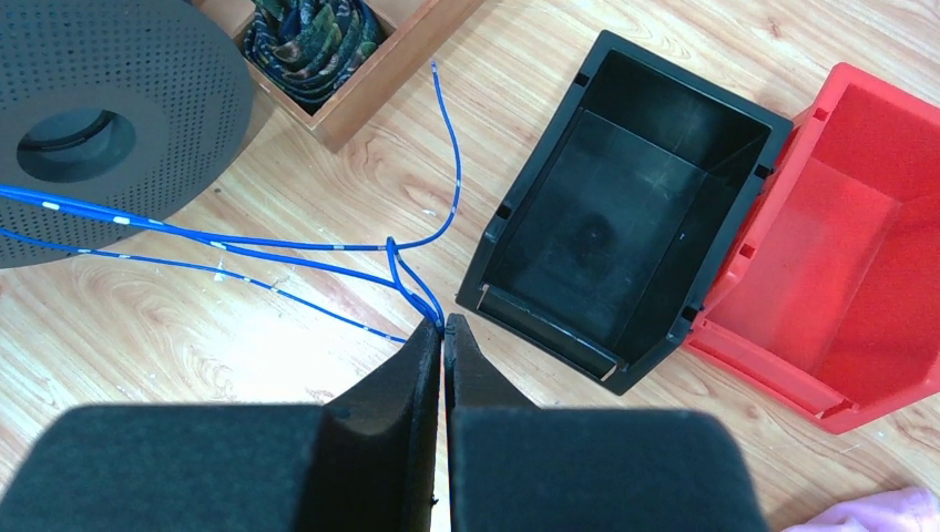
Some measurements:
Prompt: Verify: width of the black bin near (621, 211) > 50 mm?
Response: yes

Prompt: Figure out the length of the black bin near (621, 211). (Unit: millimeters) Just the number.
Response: 182

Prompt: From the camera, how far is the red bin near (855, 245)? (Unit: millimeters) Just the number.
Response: 328

